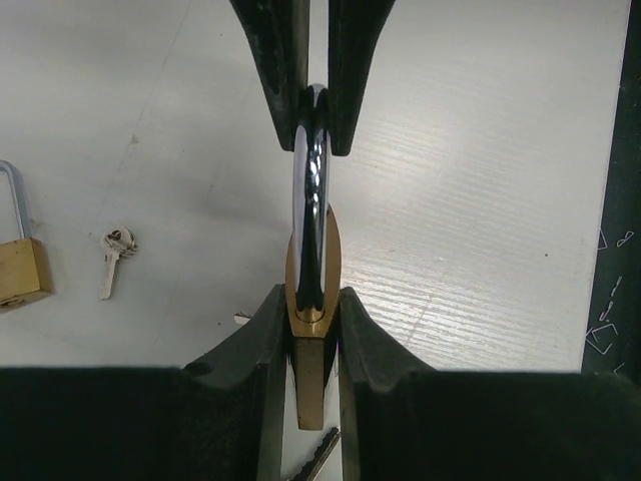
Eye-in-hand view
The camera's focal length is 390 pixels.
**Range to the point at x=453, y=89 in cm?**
It's 20.6 centimetres away.

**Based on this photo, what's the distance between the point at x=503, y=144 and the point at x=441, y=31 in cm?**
Best guess: 7.3 centimetres.

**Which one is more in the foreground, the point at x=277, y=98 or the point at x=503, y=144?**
The point at x=277, y=98 is closer.

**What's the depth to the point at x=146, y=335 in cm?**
It's roughly 17.5 centimetres from the lens.

